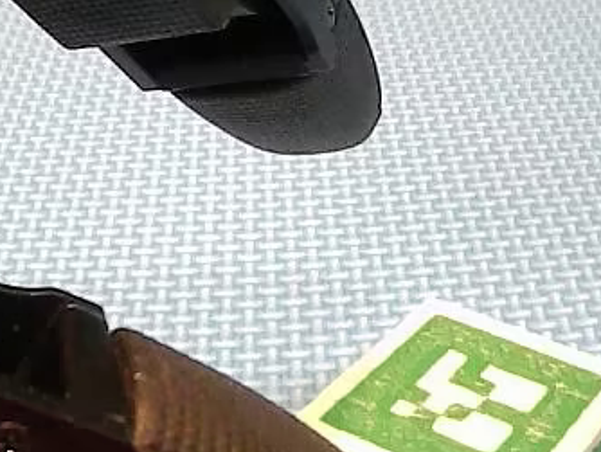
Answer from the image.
Looking at this photo, what's the depth of the point at (461, 69)? In cm, please.
=> The depth is 30.5 centimeters.
Looking at this photo, what's the depth of the point at (524, 18)? In cm, please.
=> The depth is 33.1 centimeters.
Looking at this photo, what's the depth of the point at (535, 278)? In cm, please.
=> The depth is 22.7 centimeters.
Looking at this photo, what's the depth of the point at (299, 164)? In cm, please.
=> The depth is 26.9 centimeters.
Looking at this photo, what's the depth of the point at (296, 170)? In cm, please.
=> The depth is 26.7 centimeters.
